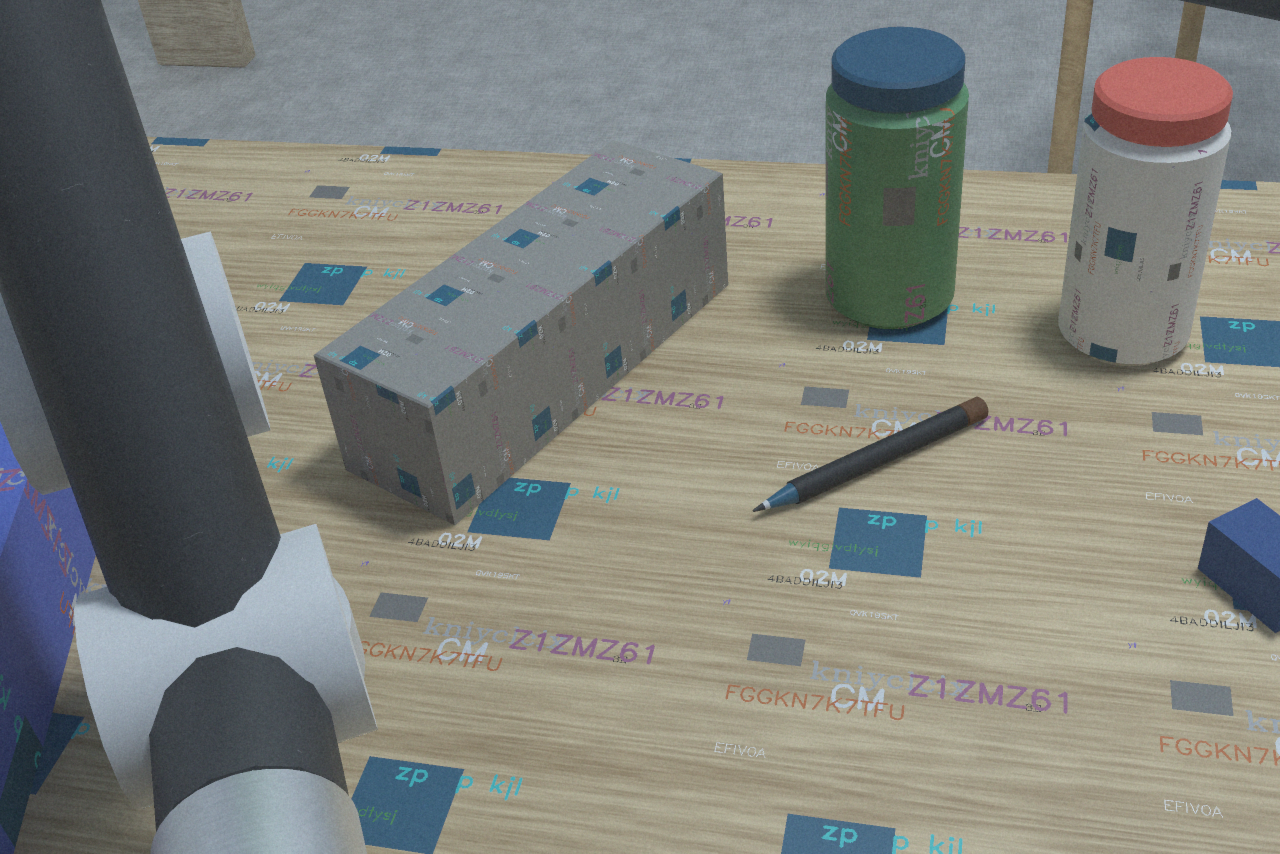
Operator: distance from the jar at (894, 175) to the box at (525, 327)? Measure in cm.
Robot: 18.2 cm
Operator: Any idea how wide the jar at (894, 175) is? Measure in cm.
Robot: 6.2 cm
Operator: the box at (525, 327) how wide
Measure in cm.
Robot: 9.5 cm
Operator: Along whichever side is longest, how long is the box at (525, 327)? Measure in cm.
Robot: 22.8 cm
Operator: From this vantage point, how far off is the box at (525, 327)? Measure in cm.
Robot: 63.0 cm
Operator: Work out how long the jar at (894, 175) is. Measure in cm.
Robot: 14.2 cm
